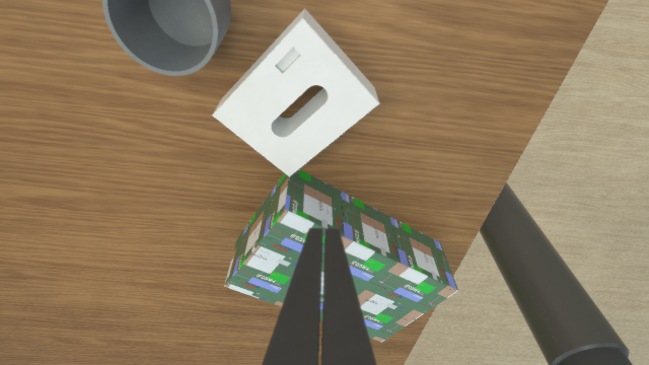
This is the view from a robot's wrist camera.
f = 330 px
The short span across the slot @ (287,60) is 6 millimeters.
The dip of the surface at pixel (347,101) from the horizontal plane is 0 deg.
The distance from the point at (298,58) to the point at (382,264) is 156 millimeters.
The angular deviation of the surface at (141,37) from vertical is 3 deg.
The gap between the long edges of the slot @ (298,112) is 14 millimeters.
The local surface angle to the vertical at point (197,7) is 90 deg.
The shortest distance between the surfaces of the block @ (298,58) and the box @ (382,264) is 7 millimeters.
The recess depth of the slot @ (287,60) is 4 millimeters.
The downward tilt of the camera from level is 53 deg.
